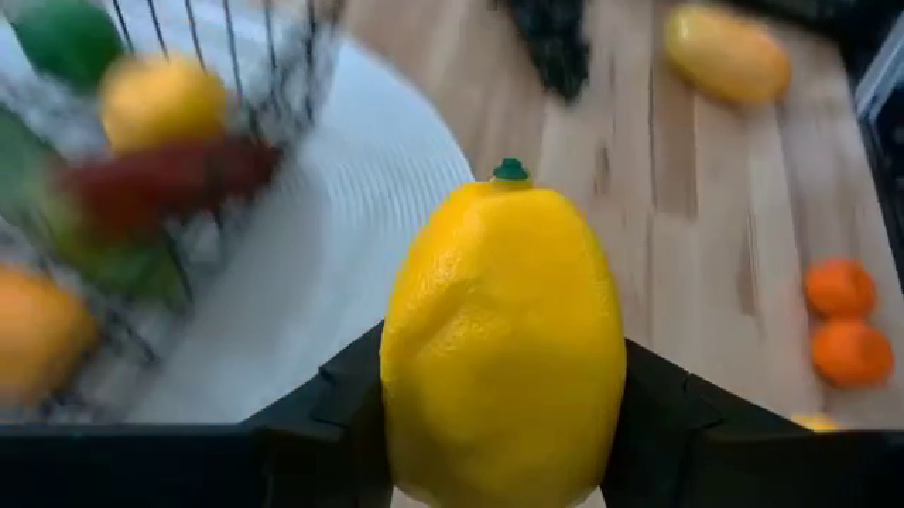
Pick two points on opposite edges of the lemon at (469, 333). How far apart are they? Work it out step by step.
Physical span ~ 4.0 cm
Endpoints: (383, 333), (623, 333)
Span in the image = 623 - 383 = 240 px
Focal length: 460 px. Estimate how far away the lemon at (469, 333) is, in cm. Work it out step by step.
Distance = focal length * physical span / span in the image = 460 * 4.0 / 240 = 7.7 cm
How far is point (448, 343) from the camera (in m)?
0.072
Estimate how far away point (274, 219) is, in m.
0.273
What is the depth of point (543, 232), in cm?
7.6
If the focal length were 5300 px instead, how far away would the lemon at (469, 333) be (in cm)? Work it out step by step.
Distance = focal length * physical span / span in the image = 5300 * 4.0 / 240 = 88.3 cm
